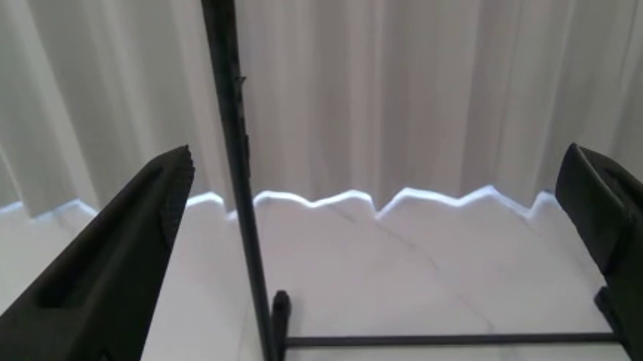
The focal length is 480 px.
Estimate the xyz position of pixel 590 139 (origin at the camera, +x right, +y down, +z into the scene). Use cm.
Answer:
(71.6, -10.8, 124.4)

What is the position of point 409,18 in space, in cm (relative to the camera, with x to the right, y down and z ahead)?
(21.3, -38.8, 113.8)

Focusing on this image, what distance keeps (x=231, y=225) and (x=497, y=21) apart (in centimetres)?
85.1

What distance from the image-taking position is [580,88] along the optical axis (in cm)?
119.1

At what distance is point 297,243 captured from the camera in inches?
49.65

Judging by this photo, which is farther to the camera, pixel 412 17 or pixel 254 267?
pixel 412 17

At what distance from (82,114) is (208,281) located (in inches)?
21.73

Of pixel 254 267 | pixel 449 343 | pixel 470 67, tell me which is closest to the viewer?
pixel 254 267

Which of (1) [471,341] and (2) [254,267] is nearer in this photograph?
(2) [254,267]

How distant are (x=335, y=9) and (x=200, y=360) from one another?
2.714 ft

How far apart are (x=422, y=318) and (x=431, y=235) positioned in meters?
0.285

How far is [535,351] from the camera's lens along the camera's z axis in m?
0.949

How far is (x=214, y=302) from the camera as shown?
1.097 m

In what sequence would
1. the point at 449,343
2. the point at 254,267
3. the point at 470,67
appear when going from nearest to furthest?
the point at 254,267 < the point at 449,343 < the point at 470,67

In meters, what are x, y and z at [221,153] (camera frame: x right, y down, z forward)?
(-0.263, -0.072, 1.292)

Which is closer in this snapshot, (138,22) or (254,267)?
(254,267)

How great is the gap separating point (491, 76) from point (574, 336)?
638 millimetres

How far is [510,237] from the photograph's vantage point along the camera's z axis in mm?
1251

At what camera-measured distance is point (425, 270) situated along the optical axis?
1164mm

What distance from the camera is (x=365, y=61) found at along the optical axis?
1.190m

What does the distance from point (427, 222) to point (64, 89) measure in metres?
0.998

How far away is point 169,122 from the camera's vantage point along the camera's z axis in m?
1.295

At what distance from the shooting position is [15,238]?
1.295 m
